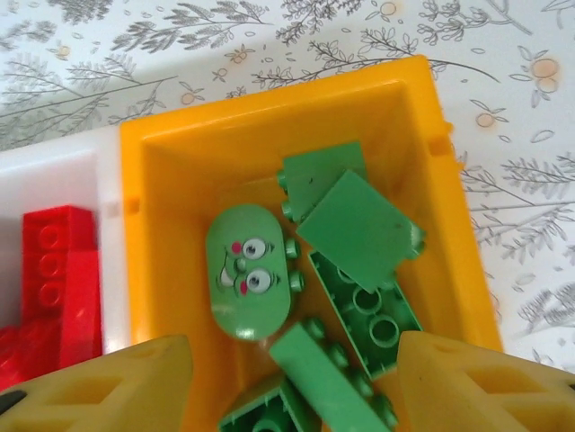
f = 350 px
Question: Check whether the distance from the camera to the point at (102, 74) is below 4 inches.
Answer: nope

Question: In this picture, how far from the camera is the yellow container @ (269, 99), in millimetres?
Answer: 131 millimetres

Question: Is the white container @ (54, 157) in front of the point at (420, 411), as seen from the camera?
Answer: nope

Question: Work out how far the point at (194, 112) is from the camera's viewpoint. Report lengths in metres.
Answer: 0.134 metres

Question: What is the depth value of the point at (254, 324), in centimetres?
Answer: 15.9 centimetres

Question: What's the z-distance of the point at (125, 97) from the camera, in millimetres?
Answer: 233 millimetres

